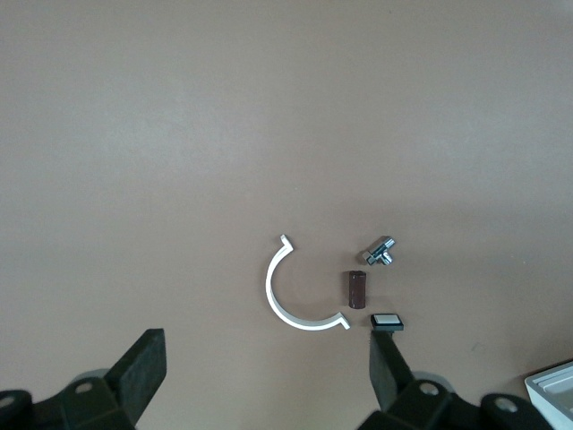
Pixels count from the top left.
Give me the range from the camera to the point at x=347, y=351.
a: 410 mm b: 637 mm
b
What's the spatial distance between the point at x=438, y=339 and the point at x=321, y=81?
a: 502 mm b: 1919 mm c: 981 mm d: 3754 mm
a
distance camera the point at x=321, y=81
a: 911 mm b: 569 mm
b
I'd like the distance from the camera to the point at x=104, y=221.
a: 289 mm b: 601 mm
b
